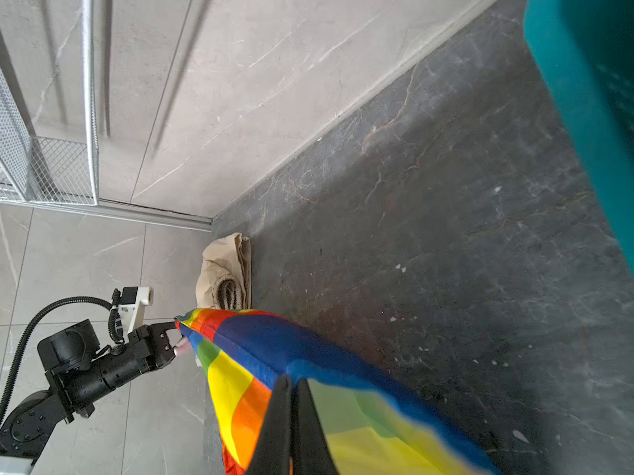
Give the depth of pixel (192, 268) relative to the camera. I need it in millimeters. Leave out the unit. 816
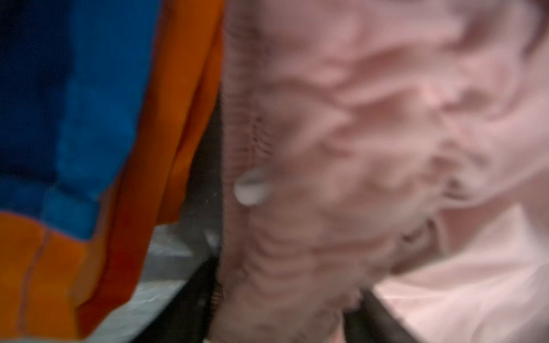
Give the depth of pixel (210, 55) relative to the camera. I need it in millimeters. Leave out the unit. 61
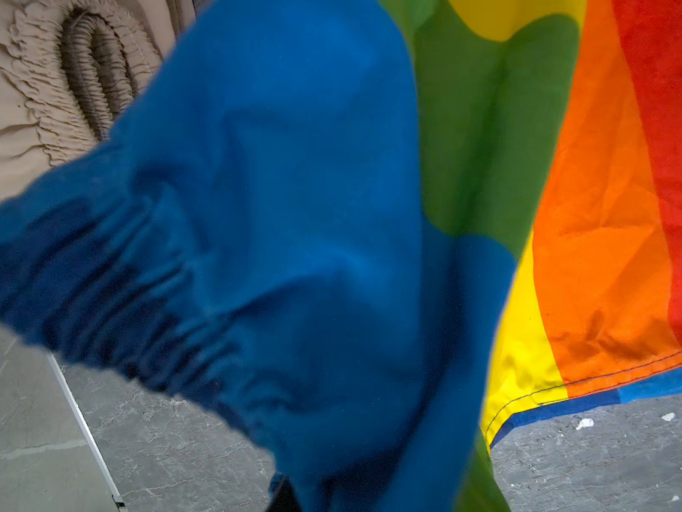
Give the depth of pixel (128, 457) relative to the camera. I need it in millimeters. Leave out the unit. 326
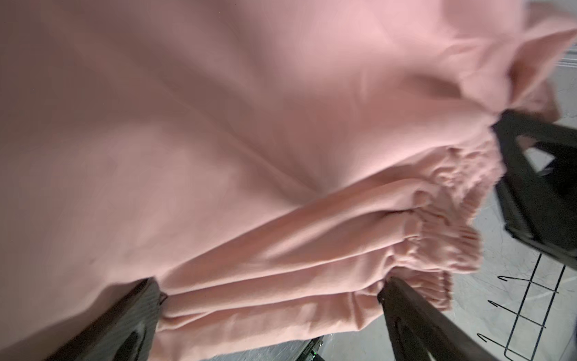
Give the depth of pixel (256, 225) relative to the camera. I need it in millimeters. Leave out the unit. 101
